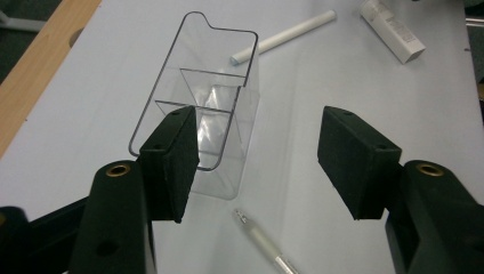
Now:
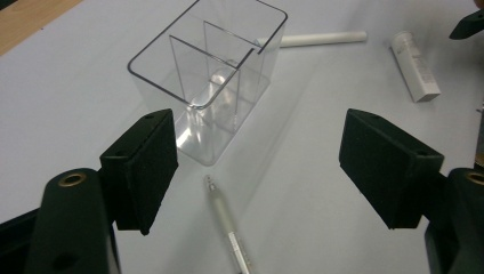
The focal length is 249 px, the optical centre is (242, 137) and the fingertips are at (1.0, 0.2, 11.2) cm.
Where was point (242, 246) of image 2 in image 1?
[292, 267]
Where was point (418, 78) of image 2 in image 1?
[399, 39]
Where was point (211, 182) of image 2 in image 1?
[241, 214]
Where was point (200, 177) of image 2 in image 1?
[228, 212]
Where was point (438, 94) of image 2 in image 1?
[424, 49]
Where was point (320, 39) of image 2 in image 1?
[291, 34]
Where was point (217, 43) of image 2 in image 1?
[199, 81]
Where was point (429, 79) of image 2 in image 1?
[410, 37]
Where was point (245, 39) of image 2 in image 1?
[227, 73]
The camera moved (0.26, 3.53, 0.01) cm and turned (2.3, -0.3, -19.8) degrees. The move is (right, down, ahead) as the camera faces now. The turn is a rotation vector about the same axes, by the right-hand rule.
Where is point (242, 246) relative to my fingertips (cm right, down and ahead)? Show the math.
Match in image 1: (292, 267)
Lens distortion: small
Without the rotation = (292, 267) rotated by (-2.3, 0.3, 19.8) degrees = (245, 290)
Parallax in y = 290 - 246 = 44 px
Pixels from centre = 290 - 137 = 153 px
Depth = (focal length · move down - pixels from centre · move ahead) / parallax = (249 · 3.53 - 153 · 0.01) / 44 = (878.97 - 1.53) / 44 = 877.44 / 44 = 19.9 cm
Right of the camera = (x - centre x) · depth / focal length = (242 - 242) · 19.9 / 249 = 0.0 cm
Down from the camera = (y - centre y) · depth / focal length = (246 - 137) · 19.9 / 249 = 8.7 cm
Offset = (right, down, depth) - fingertips = (0.0, 8.7, 19.9) - (1.0, 0.2, 11.2) = (-1.0, 8.5, 8.7) cm
Between the fingers? no
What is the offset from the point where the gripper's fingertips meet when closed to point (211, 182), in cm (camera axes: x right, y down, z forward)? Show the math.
Match in image 1: (241, 214)
Lens distortion: small
Without the rotation = (241, 214) rotated by (-2.3, 0.3, 19.8) degrees = (214, 220)
Parallax in y = 220 - 182 = 38 px
Pixels from centre = 220 - 137 = 83 px
Depth = (focal length · move down - pixels from centre · move ahead) / parallax = (249 · 3.53 - 83 · 0.01) / 38 = (878.97 - 0.83) / 38 = 878.14 / 38 = 23.1 cm
Right of the camera = (x - centre x) · depth / focal length = (211 - 242) · 23.1 / 249 = -2.9 cm
Down from the camera = (y - centre y) · depth / focal length = (182 - 137) · 23.1 / 249 = 4.2 cm
Offset = (right, down, depth) - fingertips = (-2.9, 4.2, 23.1) - (1.0, 0.2, 11.2) = (-3.9, 4.0, 11.9) cm
Between the fingers? no
